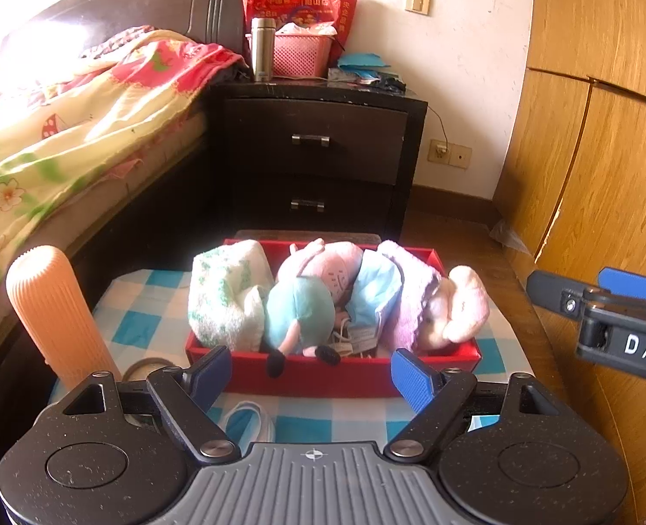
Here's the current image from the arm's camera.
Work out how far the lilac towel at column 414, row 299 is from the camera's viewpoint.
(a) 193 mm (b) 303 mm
b
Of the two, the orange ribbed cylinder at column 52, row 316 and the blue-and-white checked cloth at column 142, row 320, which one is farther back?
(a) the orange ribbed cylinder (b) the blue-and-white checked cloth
b
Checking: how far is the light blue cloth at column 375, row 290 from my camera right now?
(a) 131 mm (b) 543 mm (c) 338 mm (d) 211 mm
c
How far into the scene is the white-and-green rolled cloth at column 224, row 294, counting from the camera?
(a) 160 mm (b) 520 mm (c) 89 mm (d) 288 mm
d
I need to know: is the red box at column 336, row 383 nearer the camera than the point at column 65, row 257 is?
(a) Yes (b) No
b
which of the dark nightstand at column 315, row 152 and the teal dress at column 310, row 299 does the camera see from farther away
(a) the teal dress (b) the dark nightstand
b
